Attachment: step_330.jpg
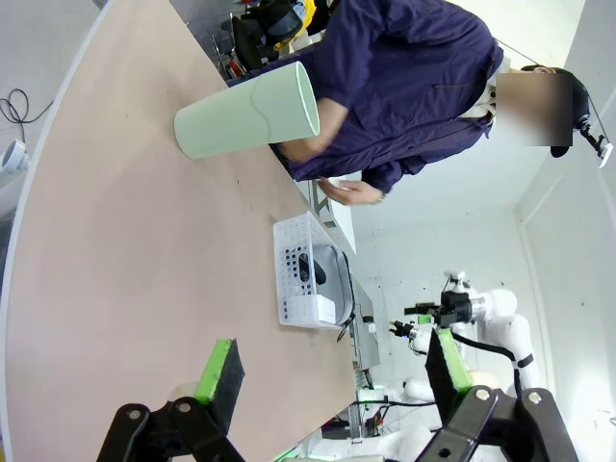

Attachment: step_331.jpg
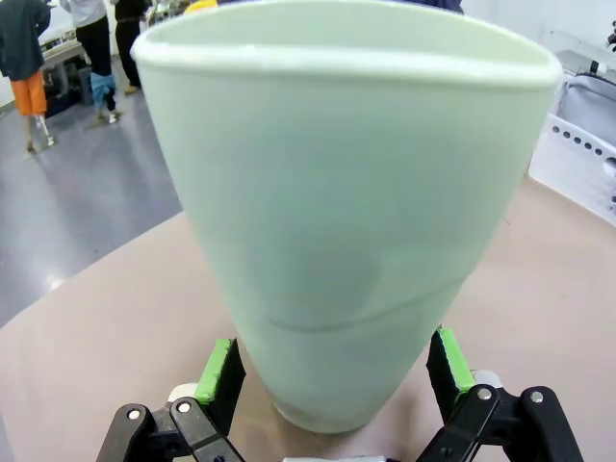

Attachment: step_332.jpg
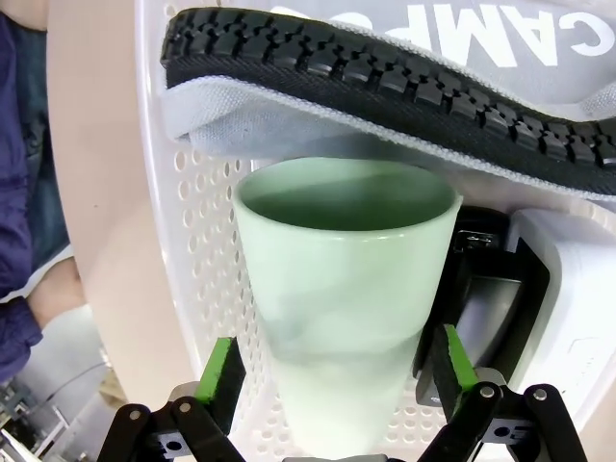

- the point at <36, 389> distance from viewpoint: 210.1 centimeters
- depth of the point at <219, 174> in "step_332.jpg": 16.8 centimeters
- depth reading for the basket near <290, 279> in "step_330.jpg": 62.0 centimeters
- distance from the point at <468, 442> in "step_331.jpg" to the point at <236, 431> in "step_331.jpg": 11.7 centimeters
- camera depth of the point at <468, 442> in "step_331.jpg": 6.9 centimeters
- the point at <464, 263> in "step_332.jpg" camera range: 13.9 centimeters
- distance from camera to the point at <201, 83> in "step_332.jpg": 8.6 centimeters
